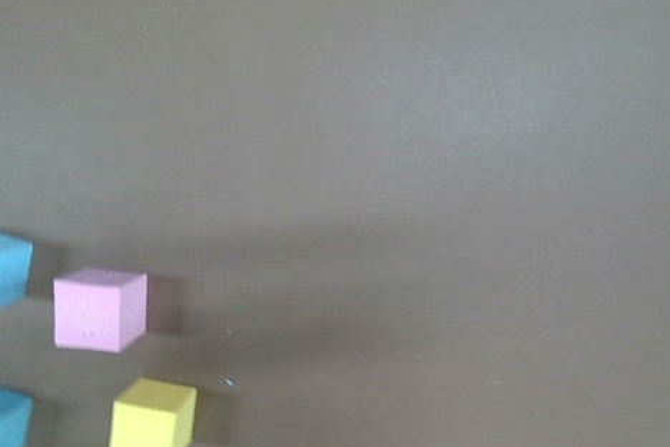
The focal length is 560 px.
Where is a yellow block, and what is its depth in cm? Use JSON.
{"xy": [155, 411], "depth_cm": 53.1}
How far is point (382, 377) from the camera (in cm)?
58.3
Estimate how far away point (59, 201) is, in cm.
54.3
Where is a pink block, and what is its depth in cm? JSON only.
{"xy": [100, 304], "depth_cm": 50.6}
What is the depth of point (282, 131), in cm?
52.8
